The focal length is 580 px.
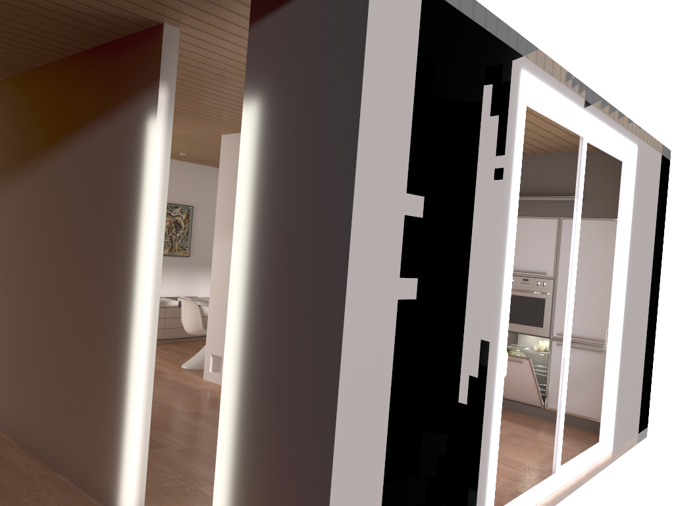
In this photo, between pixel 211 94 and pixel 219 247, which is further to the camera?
pixel 219 247

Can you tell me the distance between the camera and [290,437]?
7.78 ft

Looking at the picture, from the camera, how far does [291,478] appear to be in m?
2.36

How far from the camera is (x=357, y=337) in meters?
2.28

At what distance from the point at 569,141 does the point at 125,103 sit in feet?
12.8

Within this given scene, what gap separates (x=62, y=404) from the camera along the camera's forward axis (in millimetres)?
3721

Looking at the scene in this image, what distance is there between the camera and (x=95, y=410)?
3443mm

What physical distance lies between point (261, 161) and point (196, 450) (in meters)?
2.64

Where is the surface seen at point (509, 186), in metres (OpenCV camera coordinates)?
(0.94, -0.36, 3.19)

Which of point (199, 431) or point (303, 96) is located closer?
point (303, 96)

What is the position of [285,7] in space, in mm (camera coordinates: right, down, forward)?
(-221, -1051, 2502)

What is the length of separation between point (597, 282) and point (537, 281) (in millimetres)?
586

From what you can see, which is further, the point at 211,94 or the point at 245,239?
the point at 211,94

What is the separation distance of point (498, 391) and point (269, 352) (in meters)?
1.46

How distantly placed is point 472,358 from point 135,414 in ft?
5.97

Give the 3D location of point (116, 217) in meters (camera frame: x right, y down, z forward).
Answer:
(-1.27, -0.21, 3.37)

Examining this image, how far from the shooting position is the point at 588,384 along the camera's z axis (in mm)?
5641

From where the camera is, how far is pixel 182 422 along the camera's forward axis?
491 centimetres

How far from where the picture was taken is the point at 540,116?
453 centimetres

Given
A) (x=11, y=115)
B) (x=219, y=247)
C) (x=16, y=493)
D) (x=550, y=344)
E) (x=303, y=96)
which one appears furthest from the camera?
(x=219, y=247)

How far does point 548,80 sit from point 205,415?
3843 millimetres

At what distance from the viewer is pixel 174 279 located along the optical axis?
9032 millimetres

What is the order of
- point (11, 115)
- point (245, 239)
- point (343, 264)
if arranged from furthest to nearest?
point (11, 115)
point (245, 239)
point (343, 264)
